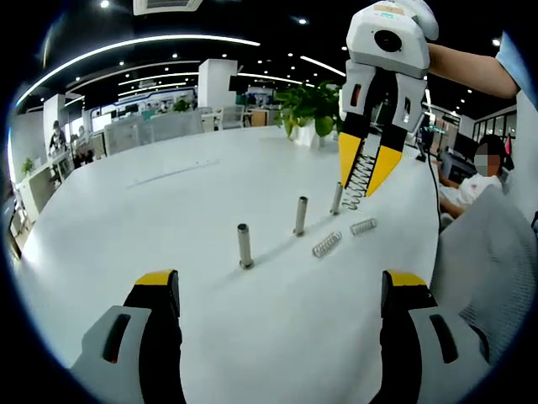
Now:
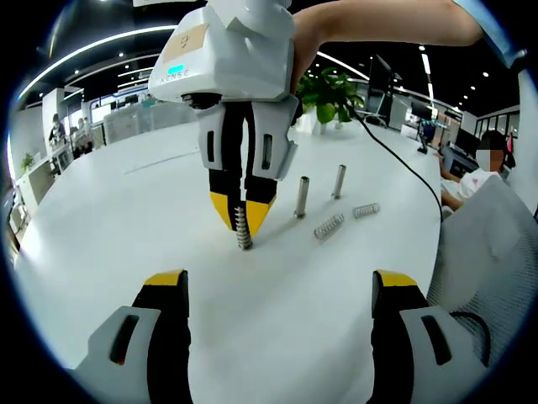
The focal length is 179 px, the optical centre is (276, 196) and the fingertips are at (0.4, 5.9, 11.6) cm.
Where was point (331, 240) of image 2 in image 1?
[329, 257]
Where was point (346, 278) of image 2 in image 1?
[344, 293]
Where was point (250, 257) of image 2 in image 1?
[250, 276]
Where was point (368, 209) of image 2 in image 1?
[366, 225]
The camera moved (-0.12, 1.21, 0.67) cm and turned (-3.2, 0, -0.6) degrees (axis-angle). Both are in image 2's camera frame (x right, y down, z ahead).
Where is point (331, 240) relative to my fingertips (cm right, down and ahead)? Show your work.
Match in image 1: (329, 257)
Lens distortion: small
With the camera's turn undone = (329, 257) rotated by (3.2, 0, 0.6) degrees = (328, 247)
Disparity in y = 247 - 240 = 7 px, too small to triangulate
Depth by eye: about 20.9 cm
Right of the camera: about 6.8 cm
Down from the camera: about 5.4 cm
From the fingertips = (right, down, depth) - fingertips = (6.8, 5.4, 20.9) - (0.4, 5.9, 11.6) = (6.4, -0.5, 9.3) cm
Between the fingers? no
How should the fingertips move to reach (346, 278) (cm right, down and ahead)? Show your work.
Match in image 1: (344, 293)
Lens distortion: too large to triangulate
Depth by eye: about 16.1 cm
Right of the camera: about 7.3 cm
Down from the camera: about 8.4 cm
From the fingertips = (right, down, depth) - fingertips = (7.3, 8.4, 16.1) - (0.4, 5.9, 11.6) = (6.9, 2.5, 4.5) cm
Between the fingers? no
